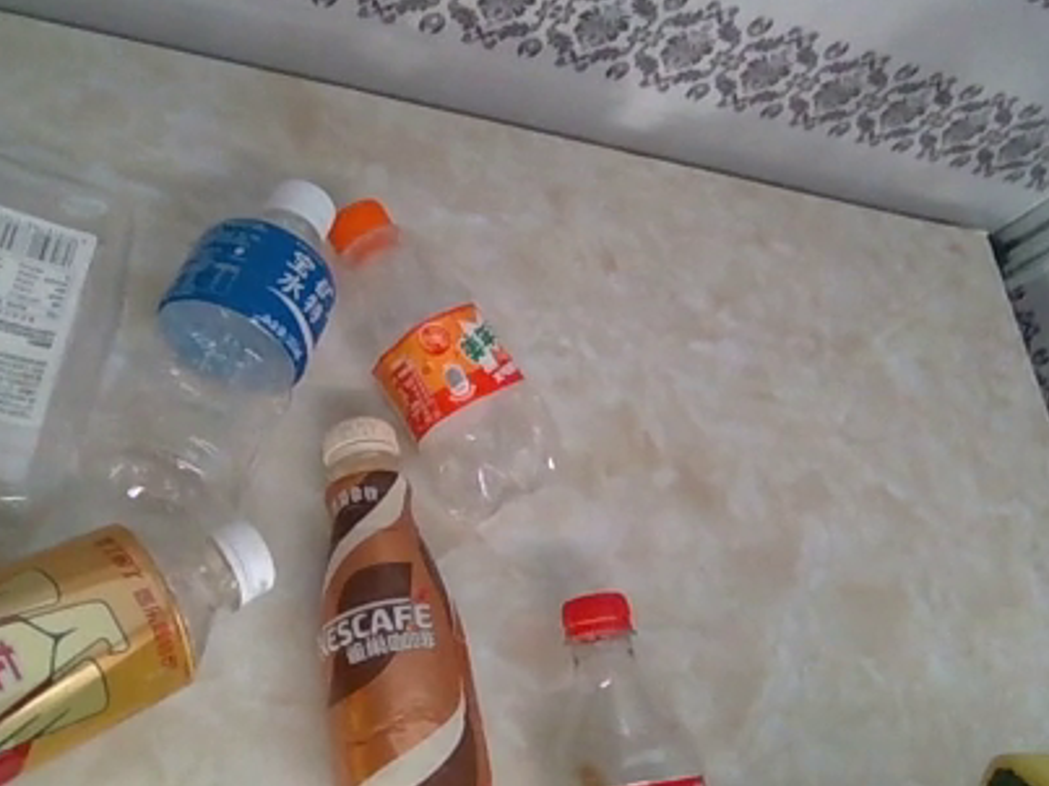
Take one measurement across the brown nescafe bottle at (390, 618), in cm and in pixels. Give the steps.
Actual size ≈ 5.1 cm
Edges: (321, 631), (451, 608)
Size in the image = √((451 − 321)² + (631 − 608)²) = 132 px
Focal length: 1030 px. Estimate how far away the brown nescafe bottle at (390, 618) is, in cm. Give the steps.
Distance from the camera = focal length × actual size ÷ size in the image = 1030 × 5.1 ÷ 132 = 39.8 cm
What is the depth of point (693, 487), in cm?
55.2
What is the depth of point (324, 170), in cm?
52.3
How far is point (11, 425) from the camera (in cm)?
35.6
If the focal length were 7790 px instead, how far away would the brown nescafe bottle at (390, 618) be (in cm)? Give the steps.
Distance from the camera = focal length × actual size ÷ size in the image = 7790 × 5.1 ÷ 132 = 301.0 cm
